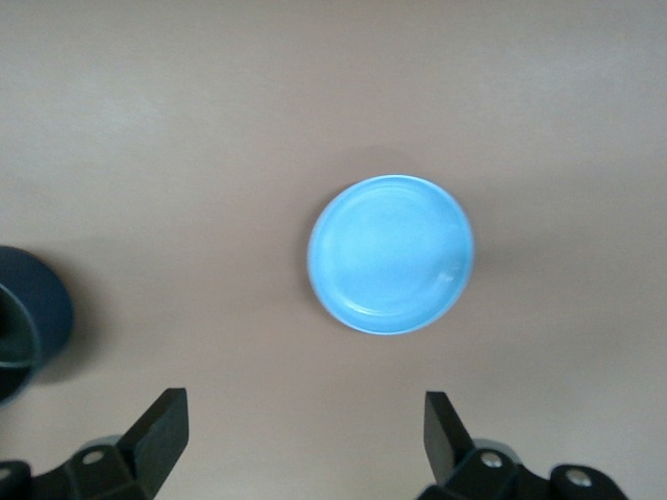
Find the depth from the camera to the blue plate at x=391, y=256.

Close to 0.502 m.

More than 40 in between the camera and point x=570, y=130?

No.

